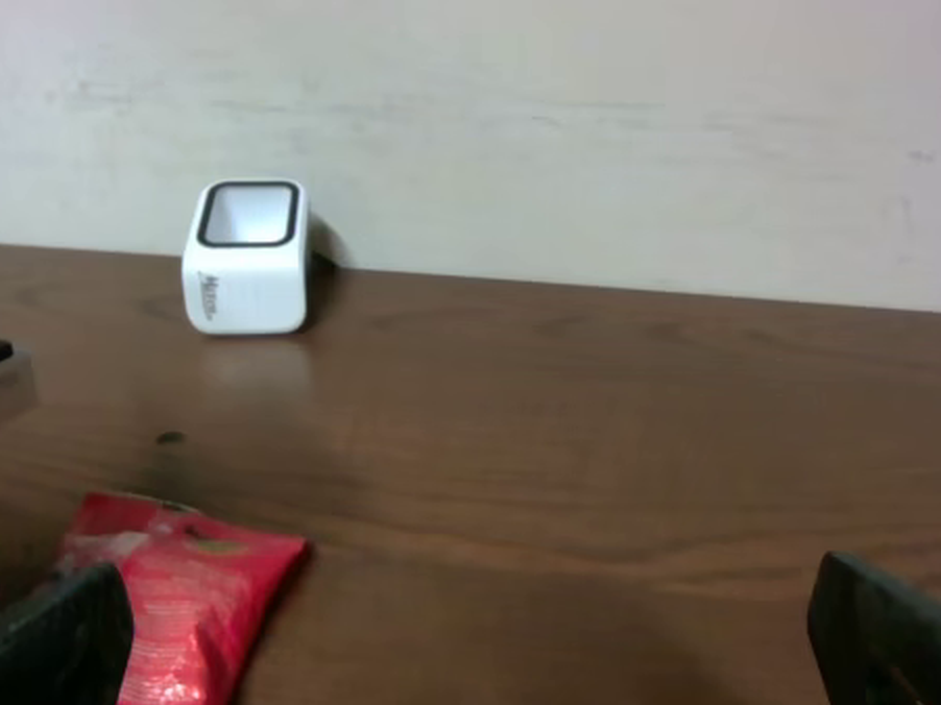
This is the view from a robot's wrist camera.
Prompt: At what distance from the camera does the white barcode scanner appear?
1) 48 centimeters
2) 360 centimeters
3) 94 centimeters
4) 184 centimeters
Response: 1

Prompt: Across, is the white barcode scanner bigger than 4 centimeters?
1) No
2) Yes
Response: 2

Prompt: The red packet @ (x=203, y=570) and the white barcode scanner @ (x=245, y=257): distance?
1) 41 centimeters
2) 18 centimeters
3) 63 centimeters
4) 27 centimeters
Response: 4

